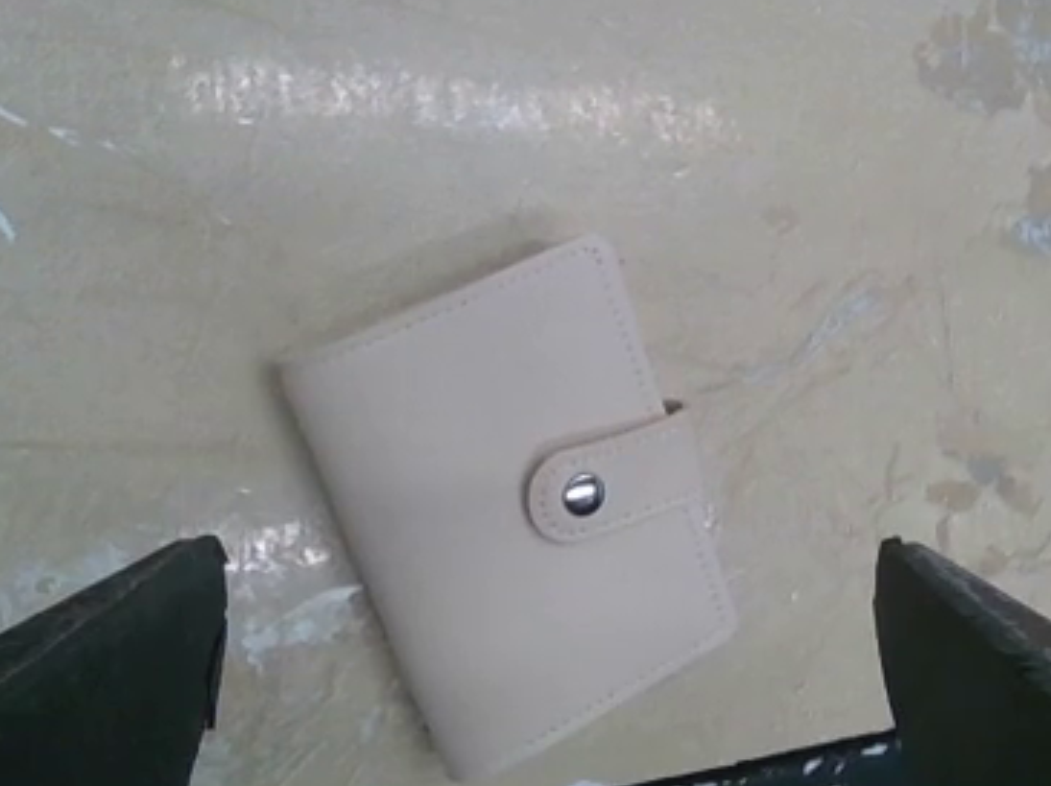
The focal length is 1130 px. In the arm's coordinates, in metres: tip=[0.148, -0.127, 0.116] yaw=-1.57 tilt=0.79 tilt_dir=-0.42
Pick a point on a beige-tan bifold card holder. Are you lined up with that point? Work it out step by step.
Beige-tan bifold card holder: at (511, 470)
Where the gripper would land, going straight down: (394, 436)
Error right in the image ≈ 0.024 m
Error up in the image ≈ -0.009 m
Image right, in the arm's axes = (cos(yaw), sin(yaw)) = (cos(-1.57), sin(-1.57)) = (0.001, -1.000)
Image up, in the arm's axes = (-sin(yaw), cos(yaw)) = (1.000, 0.001)
Move = error right * image right + error up * image up = 0.024 * (0.001, -1.000) + (-0.009) * (1.000, 0.001) = (-0.009, -0.024) m
Goal = tip + move = (0.148, -0.127) + (-0.009, -0.024) = (0.139, -0.151) m
Distance to move = sqrt((-0.009)^2 + (-0.024)^2) = 0.026 m
Lined up (within 0.02 m)? 0.026 >= 0.02, so no
